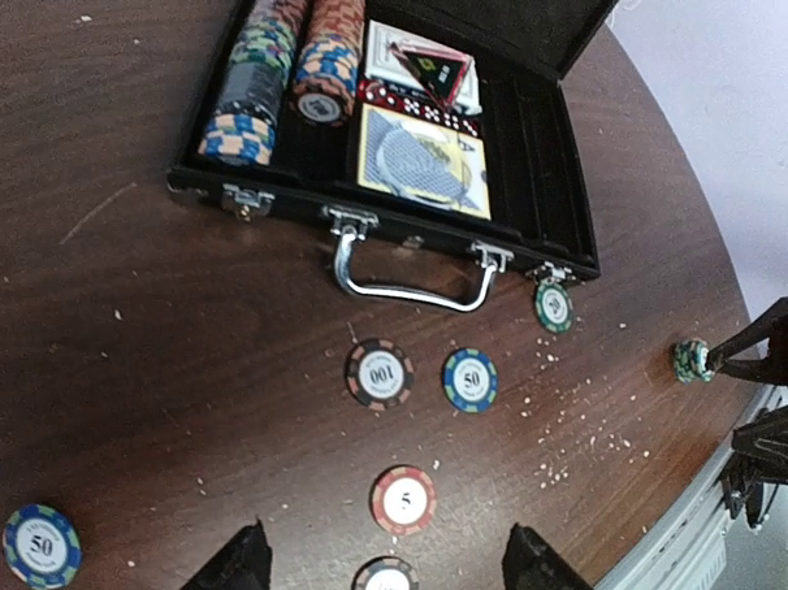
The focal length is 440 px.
Input: How far is the silver handle seen at (347,234) from the tool's pointing line, up or down, in the wrist camera image (mm)? Positive means up.
Output: 35
Input: you're the gripper. is the blue chip seen at (471,377) less than 400 millimetres from your fingertips? True or false?
Output: true
Input: For alignment with the silver handle seen at (347,234), what lateral step should the arm take (mm)? Positive means right.
Output: -22
Input: By how much should the gripper move forward to bring its tips level with the silver handle seen at (347,234) (mm)?
Output: 169
